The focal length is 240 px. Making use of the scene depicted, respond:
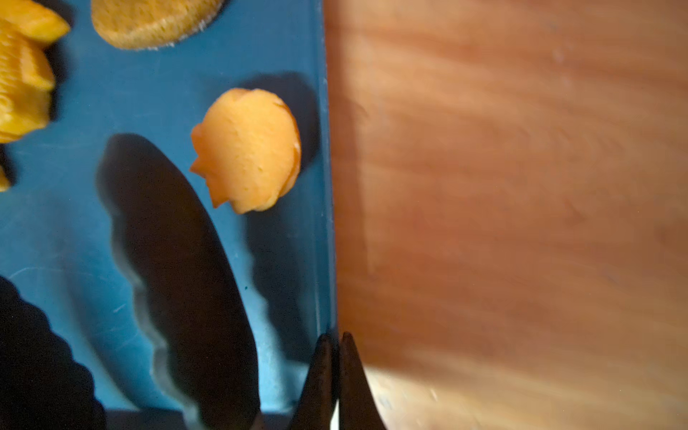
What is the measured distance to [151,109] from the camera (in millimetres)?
106

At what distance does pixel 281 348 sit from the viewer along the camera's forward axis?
0.344ft

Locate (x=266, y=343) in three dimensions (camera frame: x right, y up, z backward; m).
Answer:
(-0.031, -0.055, -0.106)

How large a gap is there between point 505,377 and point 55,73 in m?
0.232

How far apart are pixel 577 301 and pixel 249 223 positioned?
5.31 inches

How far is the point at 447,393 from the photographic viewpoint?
0.099 meters

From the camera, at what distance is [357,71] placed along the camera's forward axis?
0.333 ft

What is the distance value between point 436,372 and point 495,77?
11.4cm

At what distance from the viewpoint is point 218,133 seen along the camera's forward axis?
0.090 meters

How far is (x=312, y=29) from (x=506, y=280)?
0.122 m

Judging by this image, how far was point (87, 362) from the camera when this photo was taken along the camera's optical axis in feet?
0.385

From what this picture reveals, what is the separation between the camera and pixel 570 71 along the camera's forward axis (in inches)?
3.67

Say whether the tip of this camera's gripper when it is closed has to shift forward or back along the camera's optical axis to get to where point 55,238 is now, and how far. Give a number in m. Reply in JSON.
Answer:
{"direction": "forward", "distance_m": 0.019}

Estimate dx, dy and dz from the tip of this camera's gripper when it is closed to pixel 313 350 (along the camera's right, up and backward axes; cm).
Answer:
(-1.1, -0.5, -0.7)

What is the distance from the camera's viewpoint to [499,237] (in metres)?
0.097

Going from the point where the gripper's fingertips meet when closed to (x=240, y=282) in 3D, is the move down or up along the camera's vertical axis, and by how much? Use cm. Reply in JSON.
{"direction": "up", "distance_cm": 2.1}

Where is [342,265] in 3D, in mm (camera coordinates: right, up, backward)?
(3, -22, -103)

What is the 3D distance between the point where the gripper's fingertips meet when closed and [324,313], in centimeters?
1.3

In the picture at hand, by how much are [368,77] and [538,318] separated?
11.4cm

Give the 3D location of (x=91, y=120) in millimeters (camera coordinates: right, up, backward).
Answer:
(-112, 38, -109)

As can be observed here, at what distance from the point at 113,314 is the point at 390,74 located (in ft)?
0.533

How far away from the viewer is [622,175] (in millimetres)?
92
